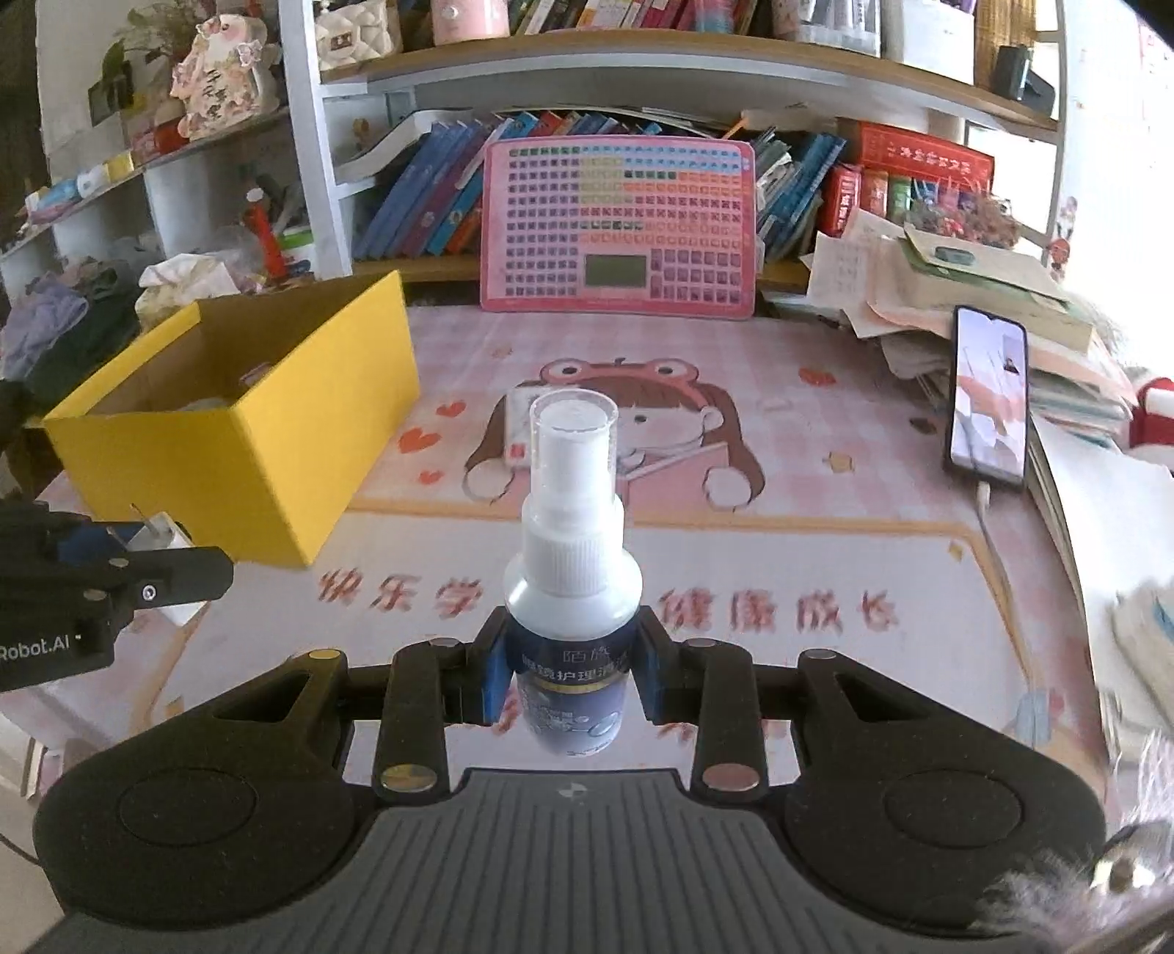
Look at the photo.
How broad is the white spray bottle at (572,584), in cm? ~2.7 centimeters.
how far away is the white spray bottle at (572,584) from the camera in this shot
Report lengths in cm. ~10.4 centimeters.
